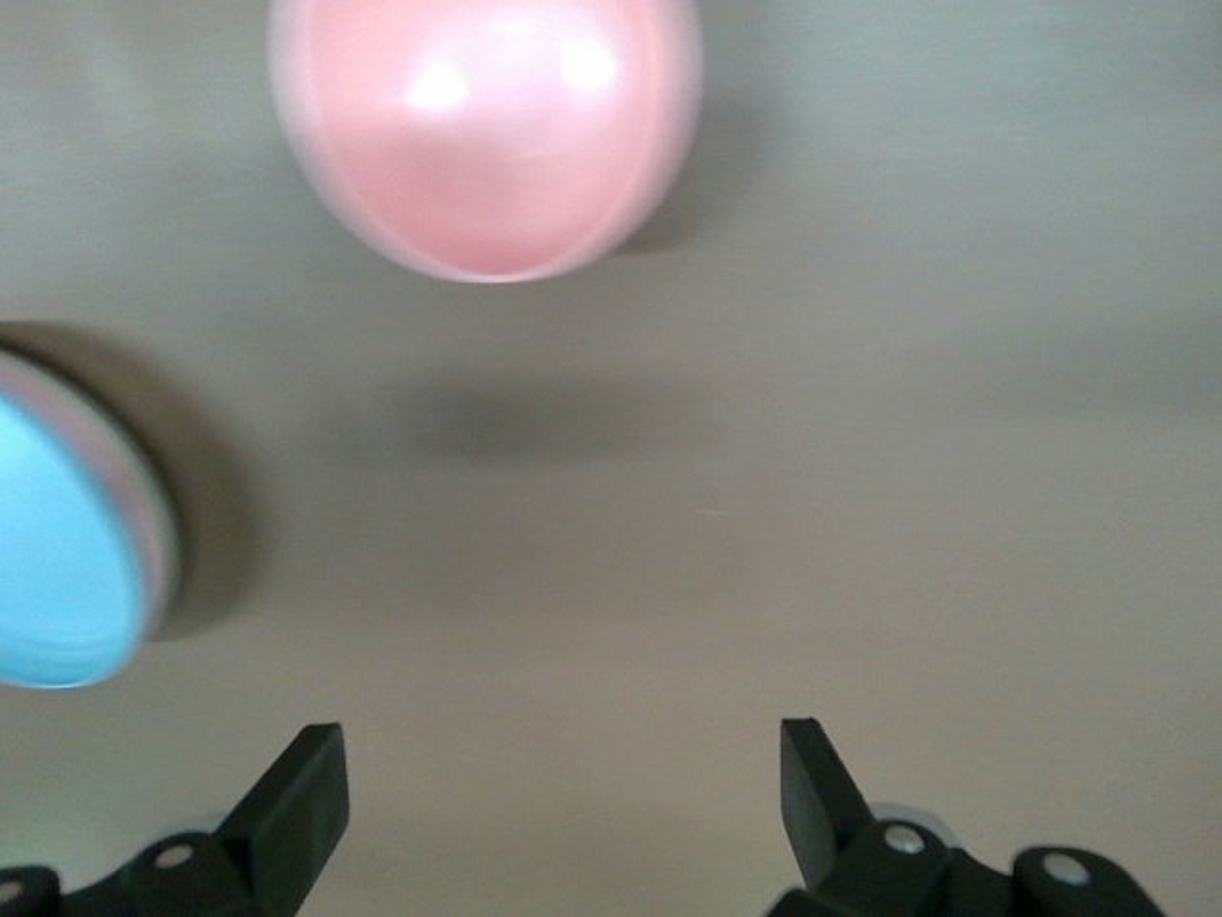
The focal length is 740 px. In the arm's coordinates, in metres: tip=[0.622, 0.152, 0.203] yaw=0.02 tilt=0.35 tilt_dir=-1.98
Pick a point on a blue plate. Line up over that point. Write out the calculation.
Blue plate: pixel (58, 537)
Where the gripper would land: (653, 403)
Error right in the picture ≈ -0.314 m
Error up in the picture ≈ -0.076 m
Picture right, in the arm's axes = (cos(yaw), sin(yaw)) = (cos(0.02), sin(0.02)) = (1.000, 0.020)
Picture up, in the arm's axes = (-sin(yaw), cos(yaw)) = (-0.020, 1.000)
Move = error right × picture right + error up × picture up = -0.314 × (1.000, 0.020) + (-0.076) × (-0.020, 1.000) = (-0.312, -0.082) m
Goal = tip + move = (0.622, 0.152) + (-0.312, -0.082) = (0.310, 0.070) m
Length of the move = √((-0.312)² + (-0.082)²) = 0.323 m
Lined up before moving (within 0.02 m)? 0.323 ≥ 0.02, so no
